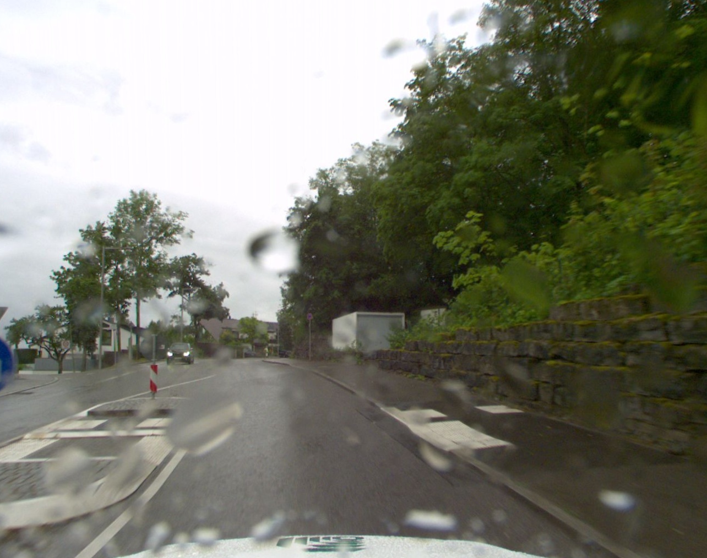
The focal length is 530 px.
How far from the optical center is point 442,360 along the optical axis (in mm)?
15166

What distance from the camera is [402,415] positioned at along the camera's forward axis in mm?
9041

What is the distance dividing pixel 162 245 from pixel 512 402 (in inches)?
1574

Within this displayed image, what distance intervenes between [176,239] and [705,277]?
151 feet

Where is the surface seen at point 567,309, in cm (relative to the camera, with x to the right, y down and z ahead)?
(381, 58, 996)

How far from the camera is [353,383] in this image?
1445 centimetres

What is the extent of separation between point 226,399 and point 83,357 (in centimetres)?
738

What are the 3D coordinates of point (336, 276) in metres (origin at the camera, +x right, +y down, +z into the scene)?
(-1.35, -0.08, 36.25)

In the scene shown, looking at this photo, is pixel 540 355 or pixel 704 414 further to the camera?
pixel 540 355

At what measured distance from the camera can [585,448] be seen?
6.15 m

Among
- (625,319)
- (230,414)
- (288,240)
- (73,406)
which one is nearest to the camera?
(73,406)

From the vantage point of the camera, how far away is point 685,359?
684cm

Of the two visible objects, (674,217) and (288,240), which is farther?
(288,240)

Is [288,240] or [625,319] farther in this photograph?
[288,240]

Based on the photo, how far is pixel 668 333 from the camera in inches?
290

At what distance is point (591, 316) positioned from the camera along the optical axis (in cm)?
909

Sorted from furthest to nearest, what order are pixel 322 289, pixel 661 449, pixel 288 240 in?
pixel 288 240, pixel 322 289, pixel 661 449

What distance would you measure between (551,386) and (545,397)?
0.38m

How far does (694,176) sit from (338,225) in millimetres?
32112

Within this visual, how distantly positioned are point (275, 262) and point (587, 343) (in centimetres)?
3194

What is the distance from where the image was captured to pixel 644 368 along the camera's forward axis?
736 cm

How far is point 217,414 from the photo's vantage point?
998 centimetres

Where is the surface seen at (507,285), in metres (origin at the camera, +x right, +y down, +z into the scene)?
(3.74, 0.21, 13.57)
